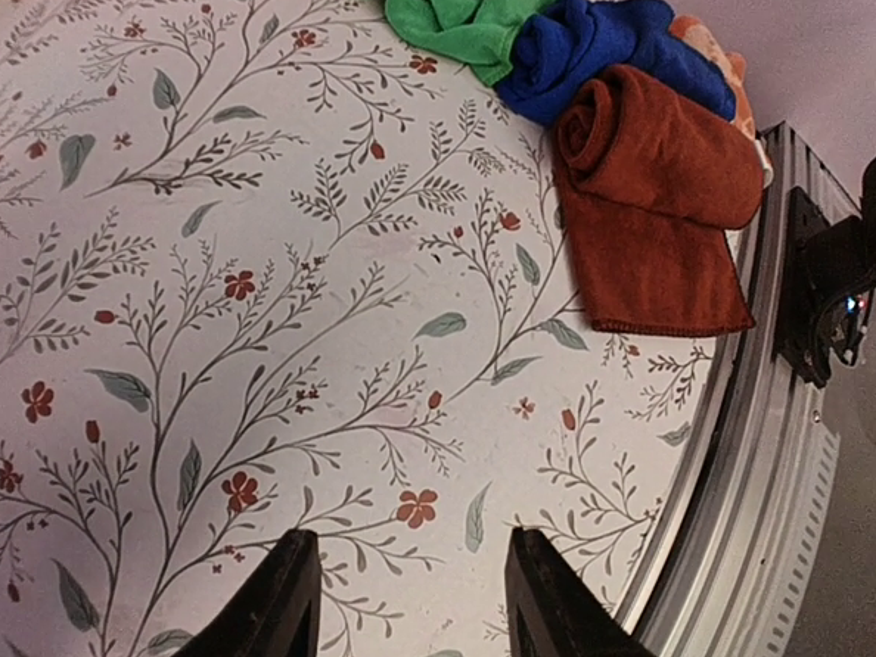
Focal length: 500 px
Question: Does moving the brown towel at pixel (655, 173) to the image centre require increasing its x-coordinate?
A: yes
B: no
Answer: B

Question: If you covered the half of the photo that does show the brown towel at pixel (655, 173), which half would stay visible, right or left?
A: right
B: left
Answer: B

